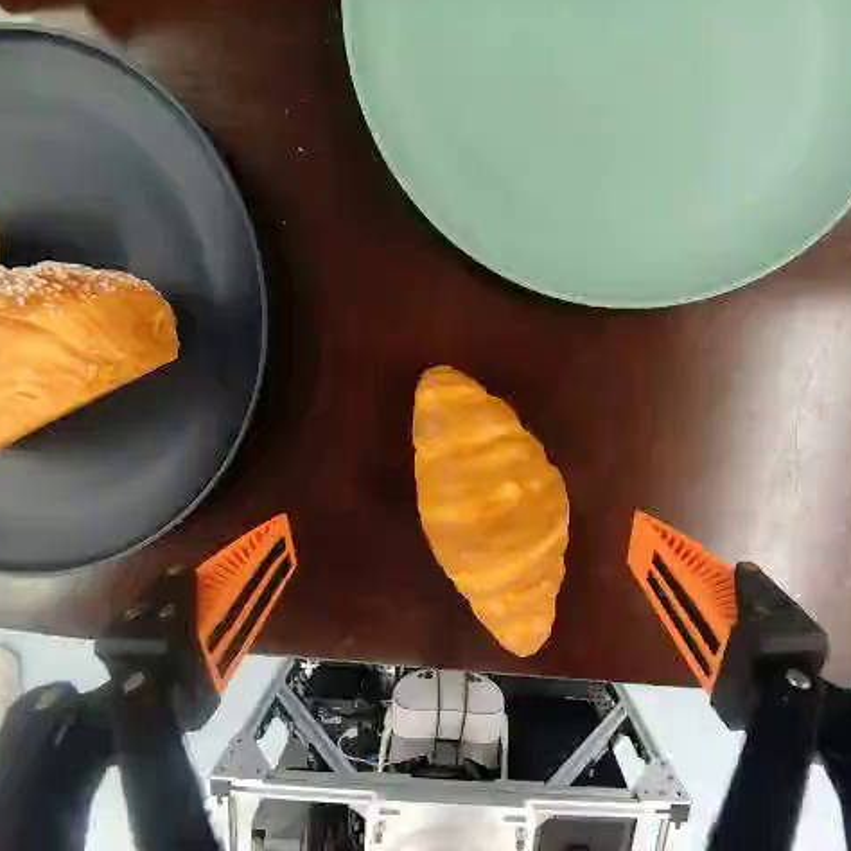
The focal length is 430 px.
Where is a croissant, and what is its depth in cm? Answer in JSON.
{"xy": [491, 512], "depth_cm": 18.0}
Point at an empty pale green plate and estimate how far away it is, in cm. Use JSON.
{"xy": [632, 133], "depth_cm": 20.0}
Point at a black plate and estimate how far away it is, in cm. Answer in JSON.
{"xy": [105, 473], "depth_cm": 21.8}
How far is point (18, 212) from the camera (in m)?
0.21
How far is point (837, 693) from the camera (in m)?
0.10
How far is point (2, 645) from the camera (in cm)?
103.6
